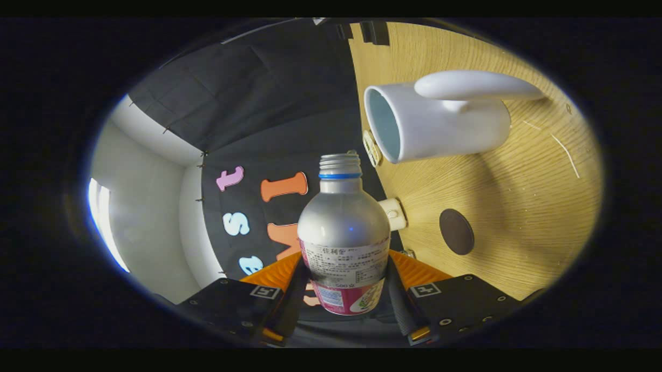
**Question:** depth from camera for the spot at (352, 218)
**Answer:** Approx. 9.8 cm

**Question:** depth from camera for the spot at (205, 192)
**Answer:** Approx. 112.2 cm

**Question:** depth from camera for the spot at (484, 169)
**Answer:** Approx. 14.9 cm

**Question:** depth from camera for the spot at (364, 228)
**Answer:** Approx. 9.7 cm

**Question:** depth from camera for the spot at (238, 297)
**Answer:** Approx. 6.2 cm

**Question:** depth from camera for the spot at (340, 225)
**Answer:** Approx. 9.6 cm

